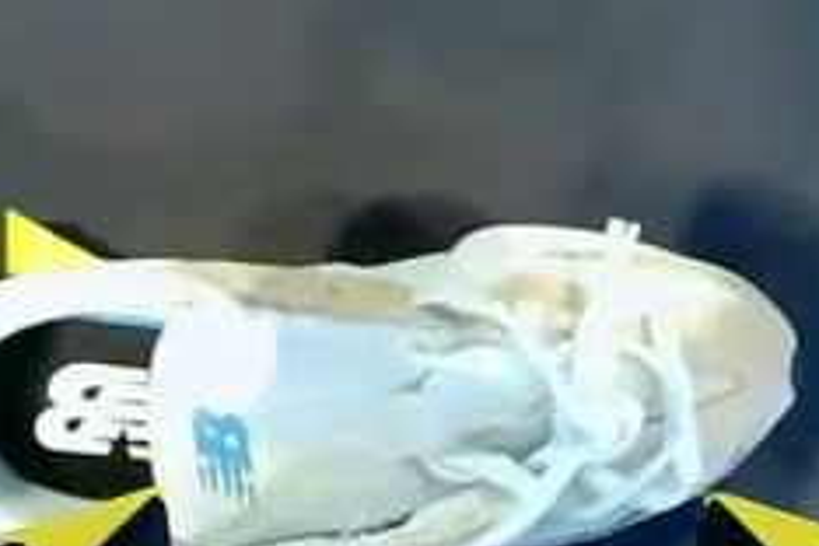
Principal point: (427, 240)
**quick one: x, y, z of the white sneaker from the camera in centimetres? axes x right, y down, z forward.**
[2.0, 3.6, 17.2]

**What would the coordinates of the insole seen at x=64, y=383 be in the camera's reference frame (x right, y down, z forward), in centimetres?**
[-11.4, 4.5, 20.3]

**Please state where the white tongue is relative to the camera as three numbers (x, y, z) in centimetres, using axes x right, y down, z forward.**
[-3.4, 4.4, 16.6]

